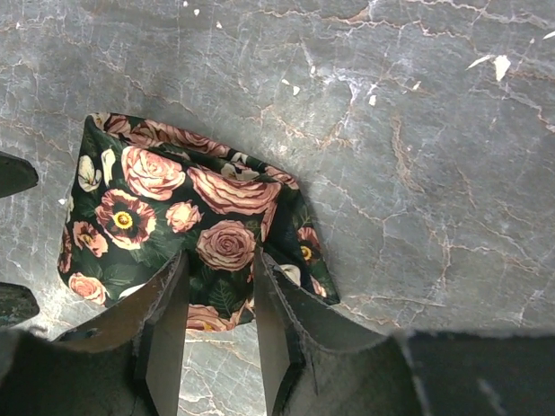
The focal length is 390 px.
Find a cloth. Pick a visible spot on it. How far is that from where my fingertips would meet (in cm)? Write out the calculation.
Where the fingertips would meet: pixel (221, 260), depth ≈ 15.0 cm
Cloth: pixel (172, 193), depth ≈ 13.8 cm
Forward = object depth − fingertip depth = 13.8 − 15.0 = -1.2 cm
Right of the fingertips ≈ -1.7 cm
Down from the fingertips ≈ -2.5 cm
Straight-line distance = √(forward² + right² + down²) = √((-1.2)² + (-1.7)² + (-2.5)²) = 3.3 cm
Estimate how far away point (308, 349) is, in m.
0.06
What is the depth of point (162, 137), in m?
0.17
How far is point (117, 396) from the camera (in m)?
0.06
